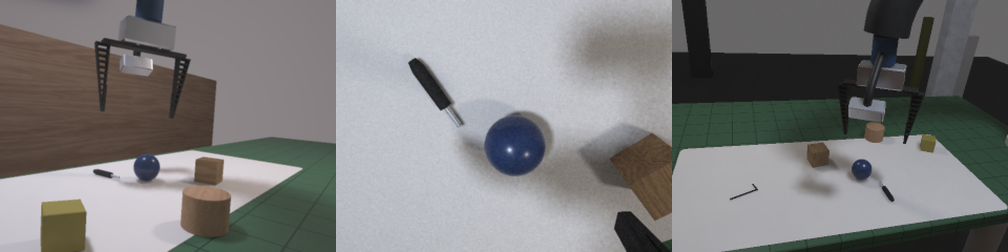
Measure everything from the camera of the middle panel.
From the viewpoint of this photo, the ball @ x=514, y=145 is fifteen centimetres away.
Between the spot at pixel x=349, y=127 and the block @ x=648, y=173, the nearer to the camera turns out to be the block @ x=648, y=173.
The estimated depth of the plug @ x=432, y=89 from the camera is seventeen centimetres.
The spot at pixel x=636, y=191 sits sixteen centimetres from the camera.
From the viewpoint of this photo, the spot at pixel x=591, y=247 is twenty-three centimetres away.
